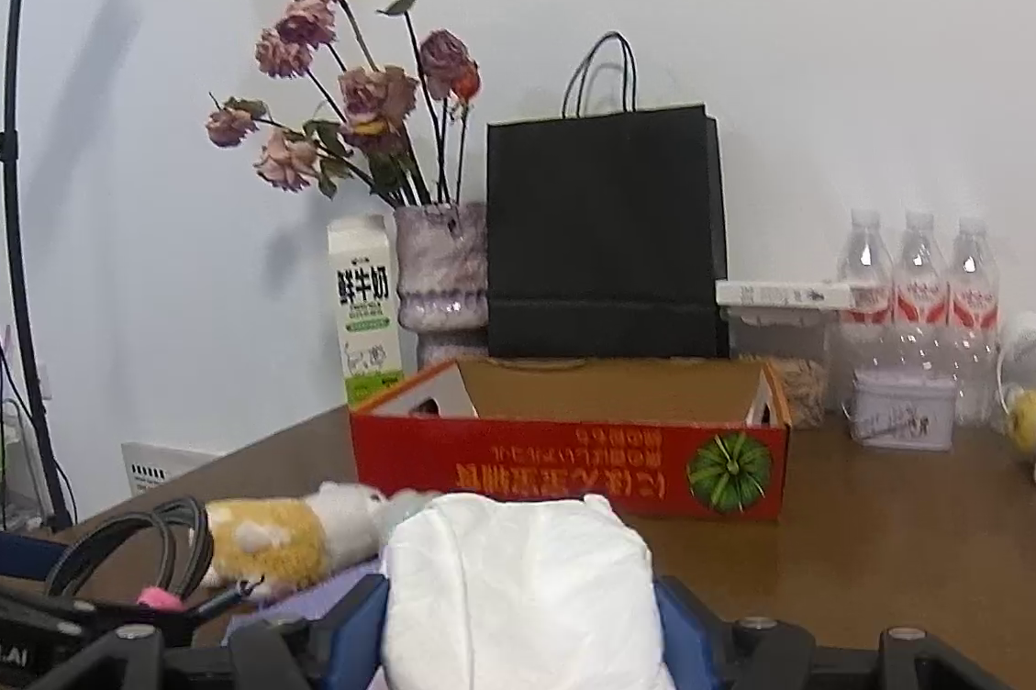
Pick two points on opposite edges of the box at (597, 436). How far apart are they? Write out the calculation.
Physical size ≈ 32.2 cm
Edges: (351, 430), (789, 441)
Size in the image = √((789 - 351)² + (441 - 430)²) = 438 px
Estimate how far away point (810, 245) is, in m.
0.691
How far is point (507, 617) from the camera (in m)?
0.122
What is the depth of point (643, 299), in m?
0.673
